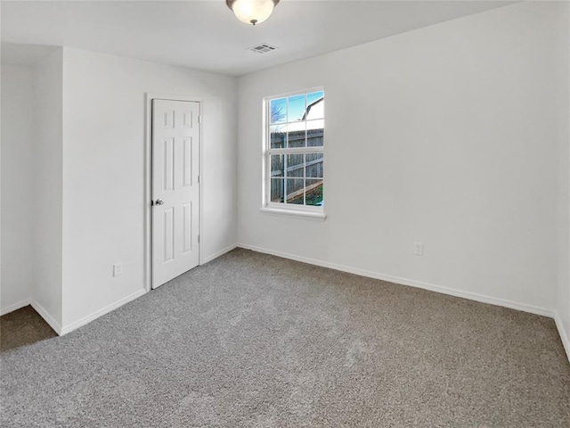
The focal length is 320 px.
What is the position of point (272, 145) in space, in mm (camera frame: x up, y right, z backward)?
(934, -165, -4371)

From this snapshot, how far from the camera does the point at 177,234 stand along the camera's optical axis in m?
3.69

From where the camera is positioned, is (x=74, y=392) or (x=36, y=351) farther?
(x=36, y=351)

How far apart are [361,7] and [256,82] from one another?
2120mm

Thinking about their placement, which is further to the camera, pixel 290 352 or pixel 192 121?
pixel 192 121

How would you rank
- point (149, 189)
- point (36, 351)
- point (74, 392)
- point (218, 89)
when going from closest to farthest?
1. point (74, 392)
2. point (36, 351)
3. point (149, 189)
4. point (218, 89)

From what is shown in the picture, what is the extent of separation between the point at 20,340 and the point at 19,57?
241 cm

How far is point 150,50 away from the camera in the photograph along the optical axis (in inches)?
117

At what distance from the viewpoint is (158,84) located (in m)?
3.38

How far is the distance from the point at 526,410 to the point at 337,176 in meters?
2.56

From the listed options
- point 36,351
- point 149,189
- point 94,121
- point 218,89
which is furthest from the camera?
point 218,89

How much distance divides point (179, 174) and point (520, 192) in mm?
3323

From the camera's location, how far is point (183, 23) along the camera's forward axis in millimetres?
2482

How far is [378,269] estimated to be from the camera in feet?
11.4

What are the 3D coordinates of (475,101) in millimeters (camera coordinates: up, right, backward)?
(974, 1644, -2756)

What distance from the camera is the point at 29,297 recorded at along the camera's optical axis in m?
3.29

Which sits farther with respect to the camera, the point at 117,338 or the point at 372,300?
the point at 372,300

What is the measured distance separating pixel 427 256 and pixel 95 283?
3.14 meters

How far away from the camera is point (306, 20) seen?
2.59 metres

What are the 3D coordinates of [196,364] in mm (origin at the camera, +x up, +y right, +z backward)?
(-989, -584, -2102)

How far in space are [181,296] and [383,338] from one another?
1942 millimetres

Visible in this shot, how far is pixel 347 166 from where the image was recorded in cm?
357

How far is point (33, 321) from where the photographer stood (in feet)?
9.50
